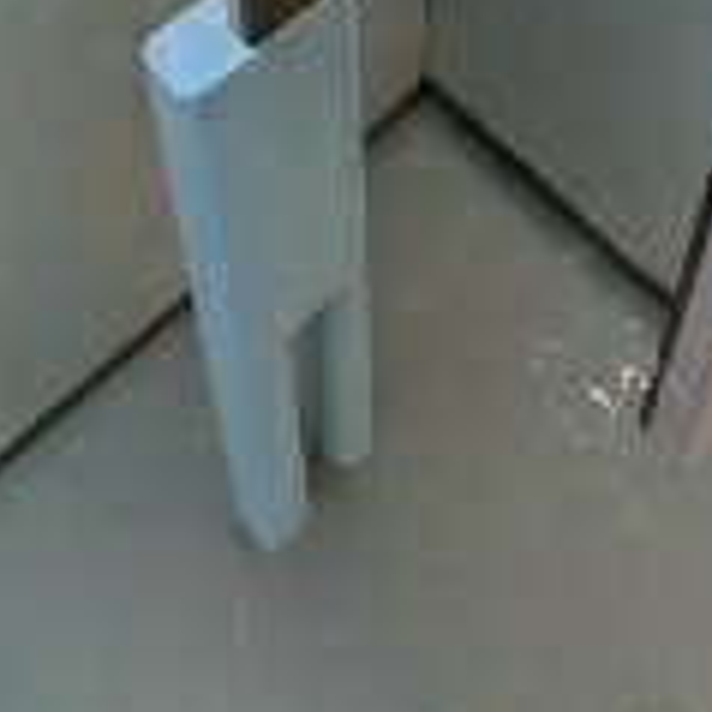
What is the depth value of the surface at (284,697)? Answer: roughly 11.6 inches
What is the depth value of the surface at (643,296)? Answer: roughly 14.2 inches
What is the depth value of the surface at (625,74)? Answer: roughly 14.2 inches
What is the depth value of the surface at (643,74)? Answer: roughly 14.0 inches
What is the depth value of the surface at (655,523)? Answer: roughly 12.4 inches
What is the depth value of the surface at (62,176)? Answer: roughly 13.3 inches
